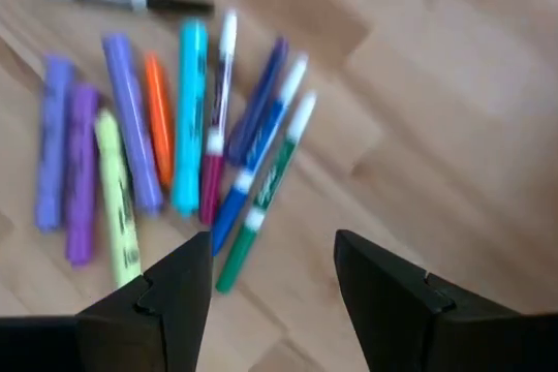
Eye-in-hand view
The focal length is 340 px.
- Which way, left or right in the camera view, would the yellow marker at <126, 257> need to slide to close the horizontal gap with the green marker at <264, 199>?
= right
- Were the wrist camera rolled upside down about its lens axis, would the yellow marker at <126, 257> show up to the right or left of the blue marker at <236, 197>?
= right
